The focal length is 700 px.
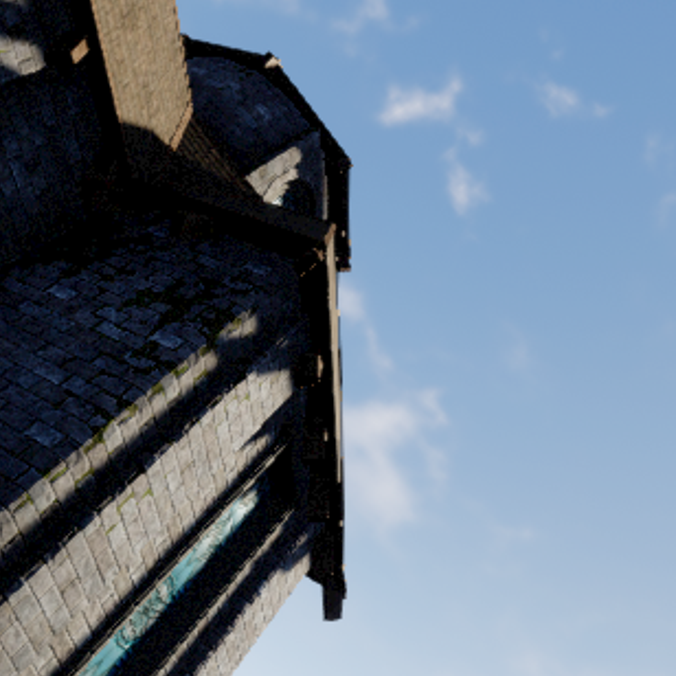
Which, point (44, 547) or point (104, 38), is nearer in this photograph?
point (44, 547)

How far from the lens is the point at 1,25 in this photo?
7.30 m

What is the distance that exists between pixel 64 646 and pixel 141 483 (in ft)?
5.82

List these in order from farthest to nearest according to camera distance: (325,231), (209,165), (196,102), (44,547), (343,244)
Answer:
(343,244) > (196,102) > (209,165) > (325,231) > (44,547)

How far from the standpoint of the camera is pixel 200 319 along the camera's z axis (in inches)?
303

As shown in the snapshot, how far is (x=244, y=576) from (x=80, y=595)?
11.6ft

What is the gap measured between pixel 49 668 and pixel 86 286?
3.87m

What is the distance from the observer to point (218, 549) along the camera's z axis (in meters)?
9.57

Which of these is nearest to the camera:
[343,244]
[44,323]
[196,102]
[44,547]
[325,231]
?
[44,547]

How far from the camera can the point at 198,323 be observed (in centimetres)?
765

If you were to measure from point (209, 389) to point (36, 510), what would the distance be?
2.07 m

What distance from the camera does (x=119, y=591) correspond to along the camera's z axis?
7.71 metres

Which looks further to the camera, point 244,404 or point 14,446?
point 244,404

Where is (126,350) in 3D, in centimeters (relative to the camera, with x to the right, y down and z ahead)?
(-214, 9, 737)

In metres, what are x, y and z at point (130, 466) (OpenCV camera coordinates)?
(-1.96, 1.19, 6.98)

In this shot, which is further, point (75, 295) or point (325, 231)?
point (325, 231)

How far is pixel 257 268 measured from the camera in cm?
839

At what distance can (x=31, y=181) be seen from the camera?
8510 millimetres

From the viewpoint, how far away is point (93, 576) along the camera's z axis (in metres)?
6.90

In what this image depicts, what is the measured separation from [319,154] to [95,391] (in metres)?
9.30

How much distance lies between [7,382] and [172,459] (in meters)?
1.72

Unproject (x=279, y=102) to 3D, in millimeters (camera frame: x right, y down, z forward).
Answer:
(-1190, -4874, 14210)

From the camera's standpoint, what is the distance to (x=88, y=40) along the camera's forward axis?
7864mm
